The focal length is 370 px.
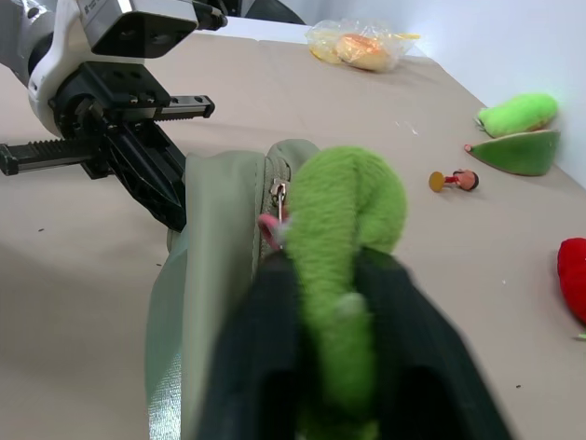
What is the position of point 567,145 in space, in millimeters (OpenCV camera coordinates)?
(400, -108, 535)

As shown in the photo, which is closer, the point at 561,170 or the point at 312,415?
the point at 312,415

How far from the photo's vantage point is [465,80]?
699 millimetres

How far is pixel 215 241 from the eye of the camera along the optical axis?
99mm

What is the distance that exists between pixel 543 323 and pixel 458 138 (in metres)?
0.31

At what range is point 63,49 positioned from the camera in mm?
170

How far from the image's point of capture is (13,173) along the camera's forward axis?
0.536 ft

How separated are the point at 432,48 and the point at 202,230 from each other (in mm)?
827

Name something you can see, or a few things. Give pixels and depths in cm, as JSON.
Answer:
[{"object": "keychain", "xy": [344, 228], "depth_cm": 8.3}]

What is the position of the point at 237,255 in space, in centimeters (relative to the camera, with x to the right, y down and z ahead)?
(-1.5, 1.0, 10.0)

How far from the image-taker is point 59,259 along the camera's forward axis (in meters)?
0.26

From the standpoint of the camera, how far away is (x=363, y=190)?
0.291ft

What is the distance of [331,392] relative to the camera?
0.07 m

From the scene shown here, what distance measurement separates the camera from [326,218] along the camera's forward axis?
8.3 centimetres

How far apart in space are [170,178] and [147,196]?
0.061ft

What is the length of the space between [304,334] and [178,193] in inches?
4.85

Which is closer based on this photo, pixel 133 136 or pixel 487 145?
pixel 133 136

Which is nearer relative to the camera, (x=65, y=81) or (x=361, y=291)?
(x=361, y=291)
